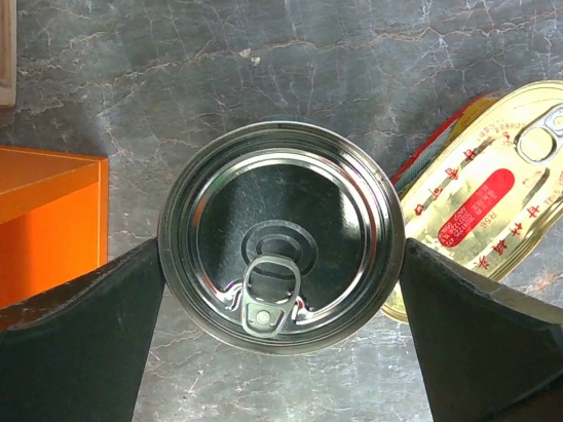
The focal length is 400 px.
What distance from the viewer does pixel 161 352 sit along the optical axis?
0.277m

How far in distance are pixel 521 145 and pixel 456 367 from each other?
14.3 cm

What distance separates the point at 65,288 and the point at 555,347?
0.338 feet

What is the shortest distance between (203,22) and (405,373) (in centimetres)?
26.1

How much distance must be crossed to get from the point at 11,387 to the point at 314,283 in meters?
0.096

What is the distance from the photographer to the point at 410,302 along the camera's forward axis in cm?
13.5

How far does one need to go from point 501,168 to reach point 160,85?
0.191 metres

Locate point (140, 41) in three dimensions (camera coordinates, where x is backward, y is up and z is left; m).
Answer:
(-0.225, 0.096, 0.080)

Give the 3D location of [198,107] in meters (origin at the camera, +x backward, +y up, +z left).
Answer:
(-0.234, 0.061, 0.048)

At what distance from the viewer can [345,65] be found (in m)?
0.227

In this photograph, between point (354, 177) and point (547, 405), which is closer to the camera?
point (547, 405)

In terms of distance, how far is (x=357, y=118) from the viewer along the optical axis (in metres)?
0.234

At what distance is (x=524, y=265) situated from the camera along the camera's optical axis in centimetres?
25.7

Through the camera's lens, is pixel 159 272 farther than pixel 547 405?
Yes

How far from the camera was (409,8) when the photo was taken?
0.218 metres

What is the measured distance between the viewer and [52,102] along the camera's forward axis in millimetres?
234

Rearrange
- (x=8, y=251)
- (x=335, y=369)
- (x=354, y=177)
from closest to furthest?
(x=354, y=177), (x=8, y=251), (x=335, y=369)

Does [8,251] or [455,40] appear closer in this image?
[455,40]

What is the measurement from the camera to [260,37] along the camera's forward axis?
0.733ft

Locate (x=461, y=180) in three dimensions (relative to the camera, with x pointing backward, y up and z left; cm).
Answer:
(-20.3, 1.6, -9.2)

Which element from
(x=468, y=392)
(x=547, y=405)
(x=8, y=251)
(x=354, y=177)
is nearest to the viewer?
(x=547, y=405)

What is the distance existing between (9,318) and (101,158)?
174 mm

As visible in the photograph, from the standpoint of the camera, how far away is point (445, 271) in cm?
11.0
